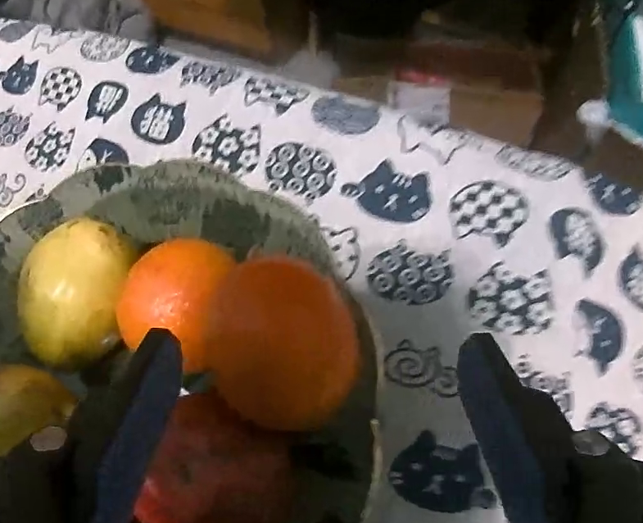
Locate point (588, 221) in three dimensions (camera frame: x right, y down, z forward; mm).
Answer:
(139, -18, 237)

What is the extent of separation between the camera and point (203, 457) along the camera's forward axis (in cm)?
16.9

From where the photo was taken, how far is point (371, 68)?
670 mm

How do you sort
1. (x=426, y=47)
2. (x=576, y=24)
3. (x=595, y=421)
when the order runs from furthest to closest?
(x=426, y=47)
(x=576, y=24)
(x=595, y=421)

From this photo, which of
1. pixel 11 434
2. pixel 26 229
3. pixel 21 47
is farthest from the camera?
pixel 21 47

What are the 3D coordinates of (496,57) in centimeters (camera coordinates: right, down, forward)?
(23.5, -26.7, 60.6)

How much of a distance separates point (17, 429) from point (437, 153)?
0.248m

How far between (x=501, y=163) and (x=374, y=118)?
0.252 ft

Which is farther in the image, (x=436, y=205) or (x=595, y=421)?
(x=436, y=205)

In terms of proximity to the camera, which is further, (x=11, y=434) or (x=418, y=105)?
(x=418, y=105)

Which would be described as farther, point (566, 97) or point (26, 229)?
point (566, 97)

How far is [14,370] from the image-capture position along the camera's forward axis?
0.193 meters

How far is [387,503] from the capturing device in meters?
0.195

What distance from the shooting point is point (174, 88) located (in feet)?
0.990

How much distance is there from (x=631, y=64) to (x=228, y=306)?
0.367 meters

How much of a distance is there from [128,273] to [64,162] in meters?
0.131

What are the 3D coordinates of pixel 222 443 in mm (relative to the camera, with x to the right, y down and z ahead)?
(-35, 66, 173)

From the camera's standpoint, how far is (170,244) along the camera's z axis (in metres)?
0.217

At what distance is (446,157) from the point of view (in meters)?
0.266

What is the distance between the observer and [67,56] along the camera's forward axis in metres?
0.326

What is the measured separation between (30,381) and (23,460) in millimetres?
145

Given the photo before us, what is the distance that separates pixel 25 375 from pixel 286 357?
123 millimetres

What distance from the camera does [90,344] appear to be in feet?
0.716
